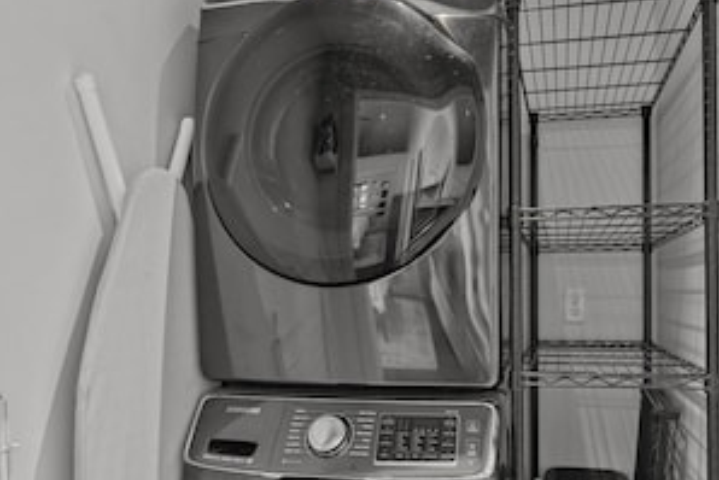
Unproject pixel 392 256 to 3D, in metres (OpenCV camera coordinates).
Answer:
(0.08, 0.04, 1.44)

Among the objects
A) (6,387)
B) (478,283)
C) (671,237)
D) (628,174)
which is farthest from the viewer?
(628,174)

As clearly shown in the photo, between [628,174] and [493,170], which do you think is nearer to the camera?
[493,170]

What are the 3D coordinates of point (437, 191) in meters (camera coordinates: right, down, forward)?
(0.18, -0.10, 1.42)

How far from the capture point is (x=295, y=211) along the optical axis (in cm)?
152

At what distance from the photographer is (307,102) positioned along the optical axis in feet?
4.99

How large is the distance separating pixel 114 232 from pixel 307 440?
585 millimetres

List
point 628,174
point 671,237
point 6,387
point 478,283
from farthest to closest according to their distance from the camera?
point 628,174 > point 671,237 > point 478,283 > point 6,387

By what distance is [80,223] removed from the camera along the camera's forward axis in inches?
53.3

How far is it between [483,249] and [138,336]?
0.72m

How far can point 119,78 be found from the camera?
148cm

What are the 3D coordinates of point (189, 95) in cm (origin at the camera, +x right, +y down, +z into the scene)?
(-41, -35, 173)

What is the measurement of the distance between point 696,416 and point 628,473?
0.81 metres

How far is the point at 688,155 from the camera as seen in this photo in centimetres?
168

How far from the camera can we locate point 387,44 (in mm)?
1472

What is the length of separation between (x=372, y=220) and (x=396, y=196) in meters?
0.08

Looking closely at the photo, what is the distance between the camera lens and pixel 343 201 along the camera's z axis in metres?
1.48

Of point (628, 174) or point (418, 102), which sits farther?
point (628, 174)

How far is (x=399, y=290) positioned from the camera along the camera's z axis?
143 centimetres

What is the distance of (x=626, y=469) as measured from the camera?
2.18 m

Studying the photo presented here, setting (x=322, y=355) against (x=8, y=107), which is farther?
(x=322, y=355)

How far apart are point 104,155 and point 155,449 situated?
1.96ft

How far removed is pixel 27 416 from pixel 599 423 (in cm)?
178
